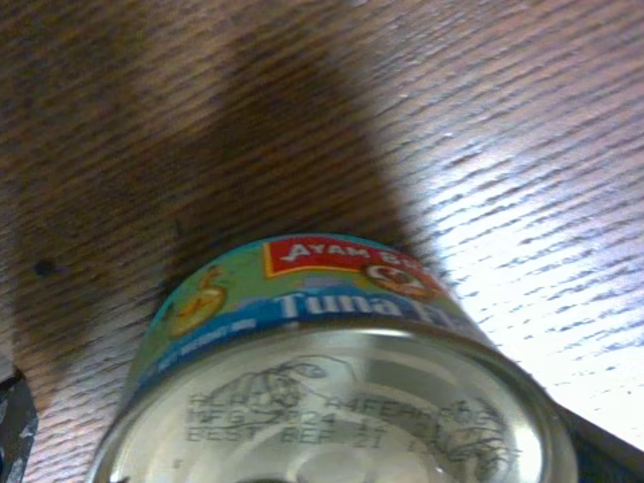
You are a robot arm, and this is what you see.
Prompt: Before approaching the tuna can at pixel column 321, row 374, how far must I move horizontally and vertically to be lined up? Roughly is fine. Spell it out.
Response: right by eight millimetres and up by thirty-one millimetres

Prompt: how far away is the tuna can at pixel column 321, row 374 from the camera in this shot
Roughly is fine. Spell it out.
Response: fifty-seven millimetres

